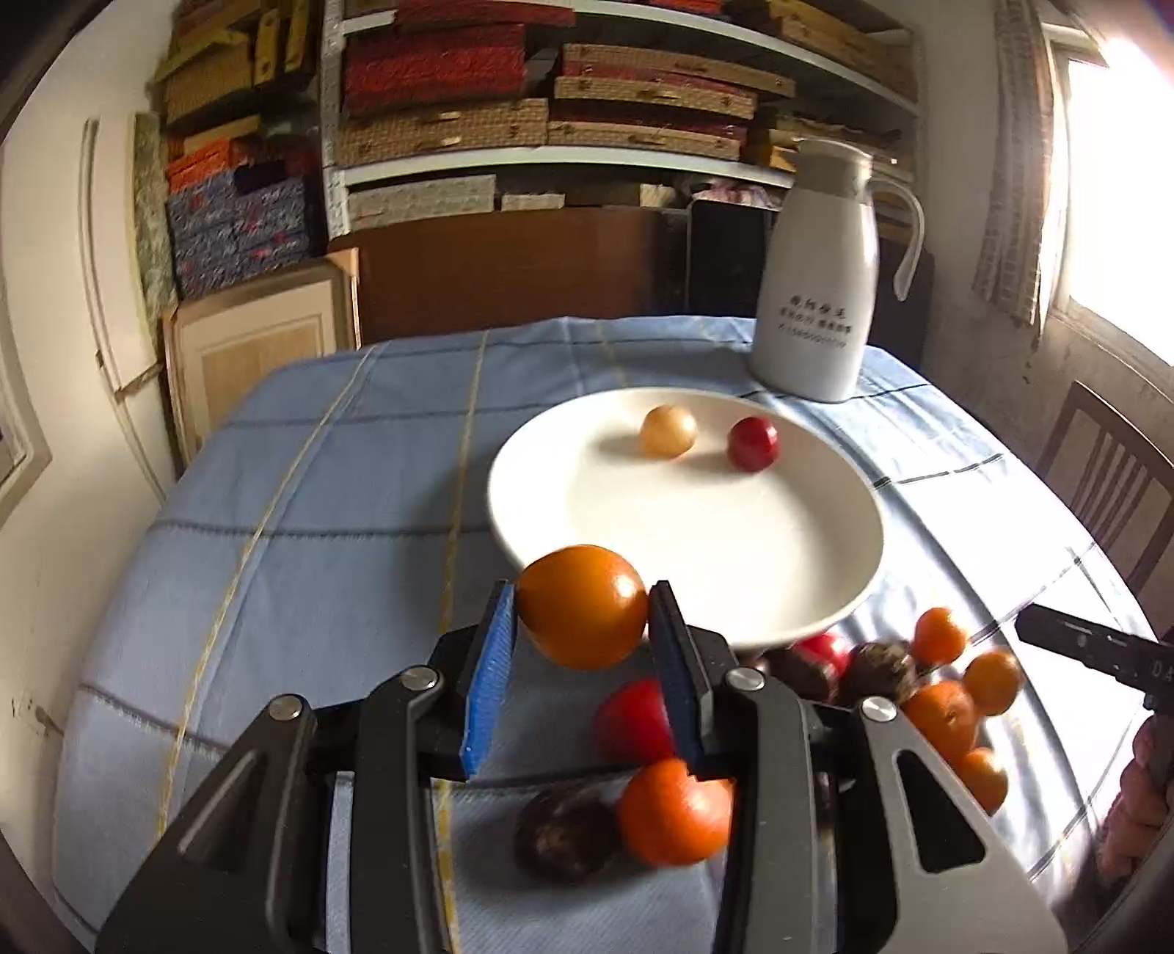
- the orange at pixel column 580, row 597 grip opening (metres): 0.03
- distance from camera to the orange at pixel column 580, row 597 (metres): 0.11
